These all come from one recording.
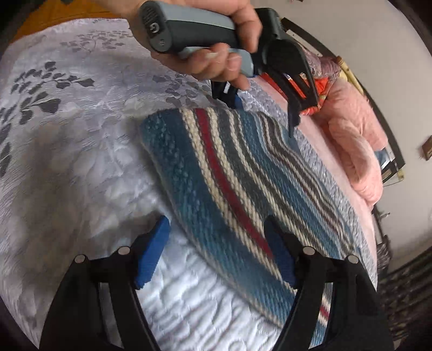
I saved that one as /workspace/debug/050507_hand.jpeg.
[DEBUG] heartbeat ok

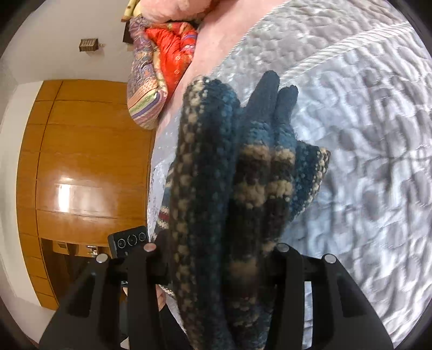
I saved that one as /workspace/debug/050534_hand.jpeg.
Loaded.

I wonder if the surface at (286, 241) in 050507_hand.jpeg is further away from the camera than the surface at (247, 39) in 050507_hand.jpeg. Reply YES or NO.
NO.
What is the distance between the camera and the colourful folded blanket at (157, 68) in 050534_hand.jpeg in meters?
Estimated at 0.586 metres.
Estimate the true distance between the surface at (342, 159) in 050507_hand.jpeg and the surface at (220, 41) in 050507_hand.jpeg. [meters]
Just about 0.766 metres.
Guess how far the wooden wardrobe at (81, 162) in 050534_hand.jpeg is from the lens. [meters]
Somewhere near 1.604 metres.
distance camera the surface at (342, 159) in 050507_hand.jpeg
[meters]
The surface at (342, 159) in 050507_hand.jpeg sits about 0.615 metres away.
